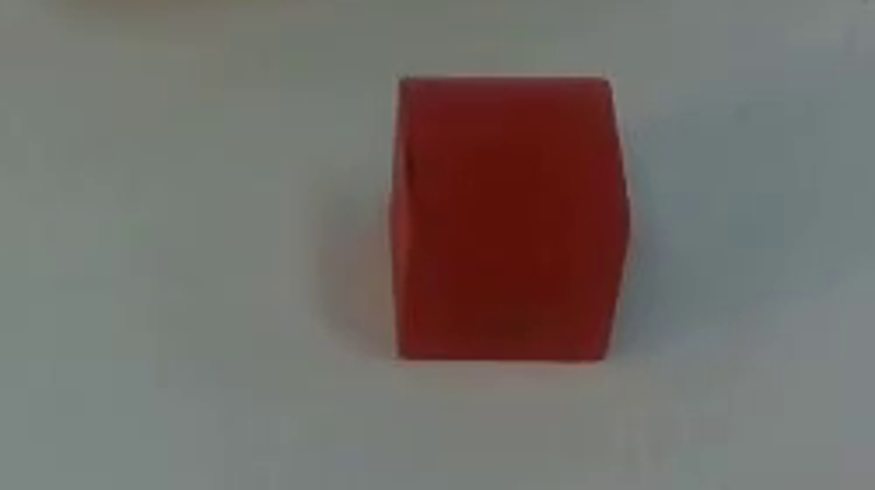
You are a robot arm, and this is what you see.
how wide would u say the red cube near <512, 218> is
Options: 51 millimetres | 104 millimetres | 212 millimetres
=> 51 millimetres
What's the depth of the red cube near <512, 218> in this frame?
Options: 848 millimetres | 267 millimetres | 150 millimetres | 476 millimetres
=> 476 millimetres
